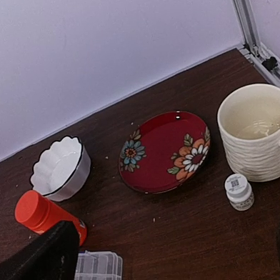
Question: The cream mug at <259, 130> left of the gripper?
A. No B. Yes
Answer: A. No

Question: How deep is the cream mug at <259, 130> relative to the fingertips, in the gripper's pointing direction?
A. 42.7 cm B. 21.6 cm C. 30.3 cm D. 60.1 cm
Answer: B. 21.6 cm

